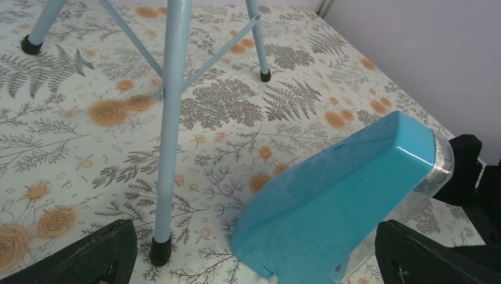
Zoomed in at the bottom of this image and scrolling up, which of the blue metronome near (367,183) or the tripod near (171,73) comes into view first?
the blue metronome
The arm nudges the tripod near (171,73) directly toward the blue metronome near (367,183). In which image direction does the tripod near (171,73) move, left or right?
right
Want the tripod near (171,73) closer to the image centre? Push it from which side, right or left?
left
